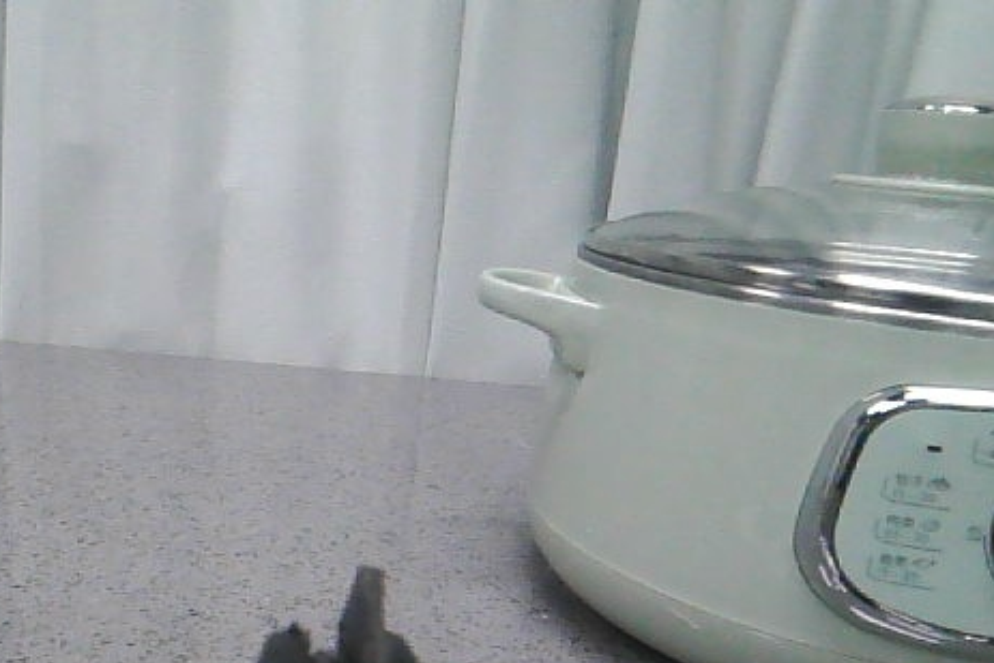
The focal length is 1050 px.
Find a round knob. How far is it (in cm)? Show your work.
Pixel: (934, 138)
Edge pixels: (949, 181), (958, 100)
Size in the image = sqrt((958 - 949)^2 + (181 - 100)^2) = 81 px
True size ≈ 2.6 cm
Distance from the camera = focal length * true size / size in the image = 1050 * 2.6 / 81 = 33.7 cm
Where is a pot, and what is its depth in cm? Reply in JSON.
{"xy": [782, 473], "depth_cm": 30.5}
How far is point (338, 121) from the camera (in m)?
0.730
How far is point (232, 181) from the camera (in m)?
0.742
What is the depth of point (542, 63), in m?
0.716
